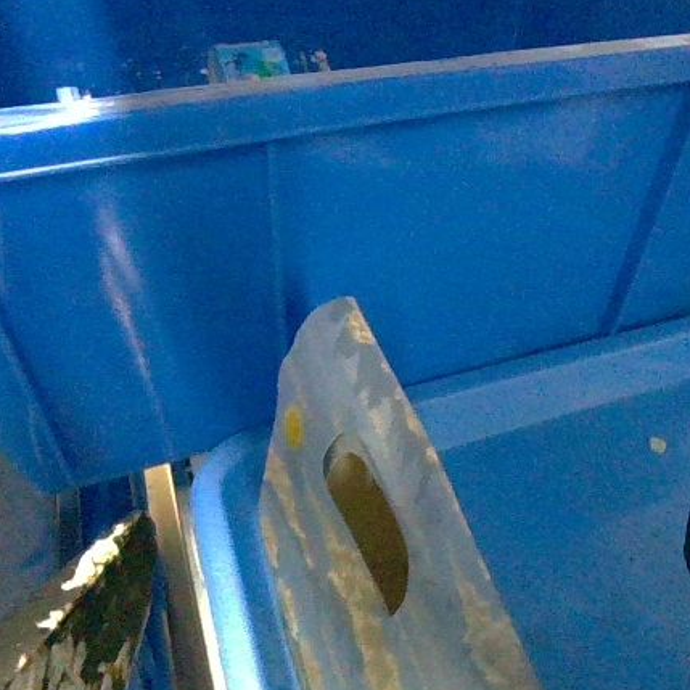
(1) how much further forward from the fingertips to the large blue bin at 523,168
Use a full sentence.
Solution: Moving straight along its axis, the tool tip reaches the level of the large blue bin at 523,168 after 0.195m.
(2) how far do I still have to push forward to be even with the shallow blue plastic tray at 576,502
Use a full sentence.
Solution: The forward offset of the shallow blue plastic tray at 576,502 from the gripper's fingertips along the tool axis is 0.169m.
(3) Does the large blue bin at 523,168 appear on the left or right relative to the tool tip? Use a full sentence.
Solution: From the hand's current position, the large blue bin at 523,168 is to the right.
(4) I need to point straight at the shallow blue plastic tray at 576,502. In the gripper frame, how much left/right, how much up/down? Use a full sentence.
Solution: To center the shallow blue plastic tray at 576,502 on the tool axis, the gripper moves 0.093m right and 0.145m down.
